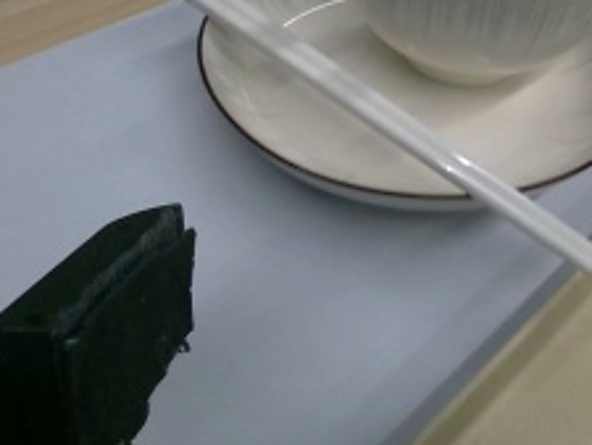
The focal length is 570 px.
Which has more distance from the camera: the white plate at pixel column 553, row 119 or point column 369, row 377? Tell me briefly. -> The white plate at pixel column 553, row 119, I'd say.
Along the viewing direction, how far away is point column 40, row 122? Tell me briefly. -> Estimated at 25.4 centimeters.
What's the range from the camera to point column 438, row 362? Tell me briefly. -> 18.1 centimeters from the camera.
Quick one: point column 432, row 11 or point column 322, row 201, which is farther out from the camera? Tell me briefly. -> Point column 322, row 201 is the farther one.
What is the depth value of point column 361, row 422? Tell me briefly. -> Looks like 17.2 centimeters.
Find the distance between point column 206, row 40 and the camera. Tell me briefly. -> The camera is 23.4 centimeters from point column 206, row 40.
